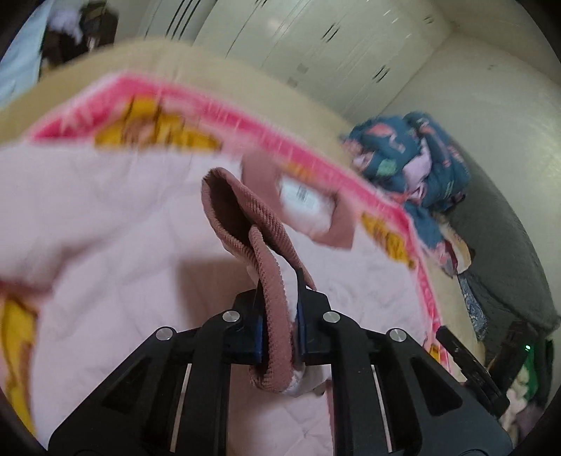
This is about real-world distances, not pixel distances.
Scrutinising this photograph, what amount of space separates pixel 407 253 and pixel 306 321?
0.63 meters

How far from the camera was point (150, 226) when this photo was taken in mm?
180

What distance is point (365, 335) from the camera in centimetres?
6.6

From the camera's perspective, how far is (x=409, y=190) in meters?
0.87

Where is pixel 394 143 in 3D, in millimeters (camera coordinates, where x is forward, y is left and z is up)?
(864, -539, 374)

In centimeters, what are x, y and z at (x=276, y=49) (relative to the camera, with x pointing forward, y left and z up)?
(174.1, 4.4, 183.3)

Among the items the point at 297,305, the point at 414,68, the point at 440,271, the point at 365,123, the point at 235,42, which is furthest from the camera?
the point at 414,68

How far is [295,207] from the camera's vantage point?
0.34m

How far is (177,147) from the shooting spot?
1.001ft

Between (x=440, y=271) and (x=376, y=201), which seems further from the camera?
(x=440, y=271)

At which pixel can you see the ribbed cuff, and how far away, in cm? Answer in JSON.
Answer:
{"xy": [270, 266], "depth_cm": 9.5}

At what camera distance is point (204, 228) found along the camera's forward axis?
222mm

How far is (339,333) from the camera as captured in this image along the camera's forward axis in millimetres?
66

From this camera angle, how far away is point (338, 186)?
55.3cm

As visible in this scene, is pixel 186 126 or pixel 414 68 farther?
pixel 414 68

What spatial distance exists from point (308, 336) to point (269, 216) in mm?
68

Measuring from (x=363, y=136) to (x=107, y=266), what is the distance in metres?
1.13

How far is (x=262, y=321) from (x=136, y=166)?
0.23 metres
